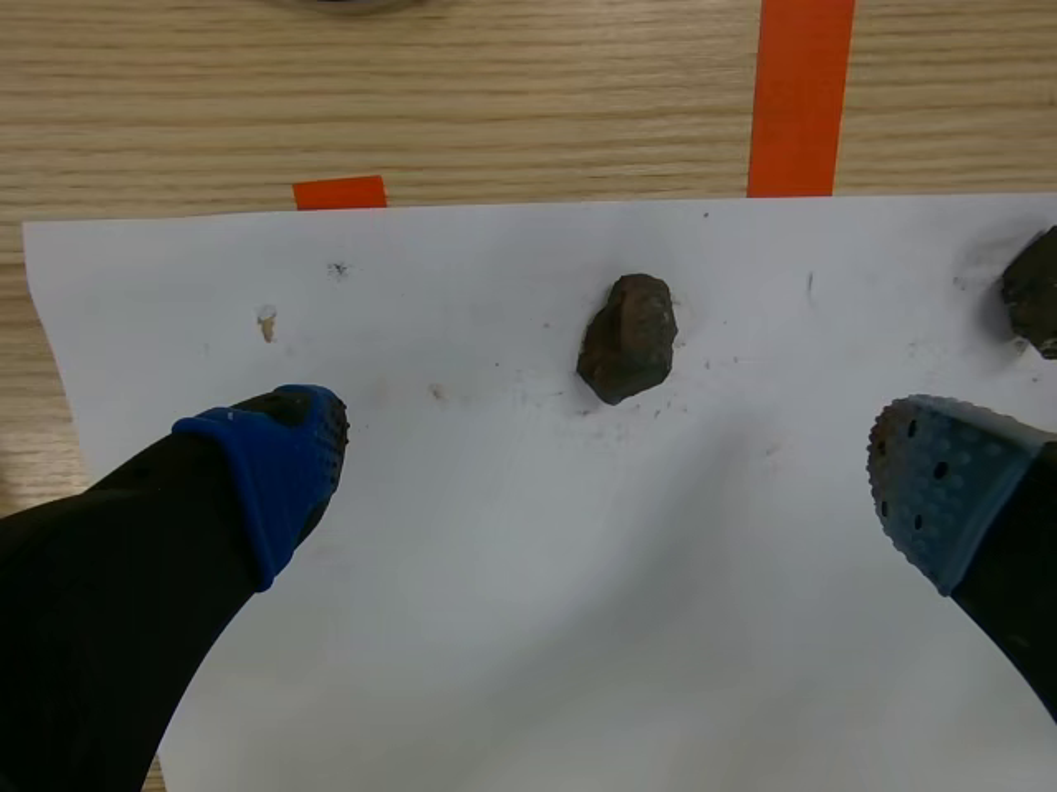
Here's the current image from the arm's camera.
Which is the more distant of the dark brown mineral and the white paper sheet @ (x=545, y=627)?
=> the white paper sheet
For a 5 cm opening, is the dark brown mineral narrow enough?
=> yes
